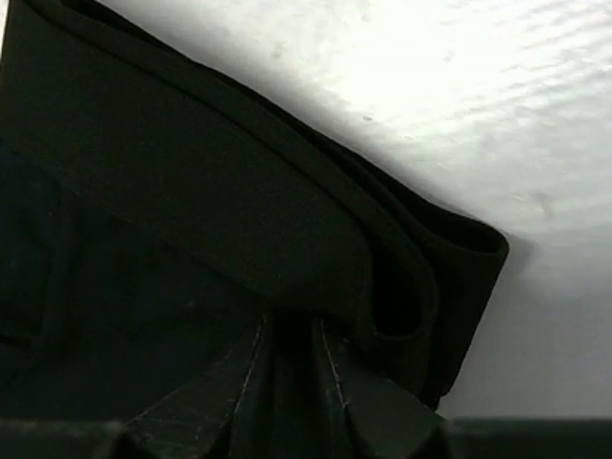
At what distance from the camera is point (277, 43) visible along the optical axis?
5.61 inches

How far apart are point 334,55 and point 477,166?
42 millimetres

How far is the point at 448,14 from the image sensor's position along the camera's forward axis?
0.119 m

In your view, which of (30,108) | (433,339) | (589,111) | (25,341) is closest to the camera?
(589,111)

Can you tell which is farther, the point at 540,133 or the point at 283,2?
the point at 283,2

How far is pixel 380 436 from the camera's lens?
7.2 centimetres

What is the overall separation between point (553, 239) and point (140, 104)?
0.107m

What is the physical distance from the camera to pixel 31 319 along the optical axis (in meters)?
0.202

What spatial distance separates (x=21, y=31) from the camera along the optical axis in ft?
0.540

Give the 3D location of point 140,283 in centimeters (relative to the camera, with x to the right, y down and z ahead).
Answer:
(-5.0, 1.6, 17.5)

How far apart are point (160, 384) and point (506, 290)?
113mm

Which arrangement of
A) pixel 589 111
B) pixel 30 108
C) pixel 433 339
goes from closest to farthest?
pixel 589 111, pixel 433 339, pixel 30 108

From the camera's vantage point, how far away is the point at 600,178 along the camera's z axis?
0.109 m

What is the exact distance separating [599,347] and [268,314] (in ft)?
0.245

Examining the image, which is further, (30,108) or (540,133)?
(30,108)

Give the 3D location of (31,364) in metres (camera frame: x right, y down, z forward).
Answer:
(-0.101, 0.050, 0.210)

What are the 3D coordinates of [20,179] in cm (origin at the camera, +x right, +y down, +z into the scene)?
(-9.2, -1.6, 18.7)

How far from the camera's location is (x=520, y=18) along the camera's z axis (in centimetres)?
11.1

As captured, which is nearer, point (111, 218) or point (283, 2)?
point (283, 2)

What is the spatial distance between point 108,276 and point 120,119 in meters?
0.051

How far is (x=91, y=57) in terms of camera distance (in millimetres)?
158

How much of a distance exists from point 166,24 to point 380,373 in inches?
4.46

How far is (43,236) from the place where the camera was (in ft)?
0.618
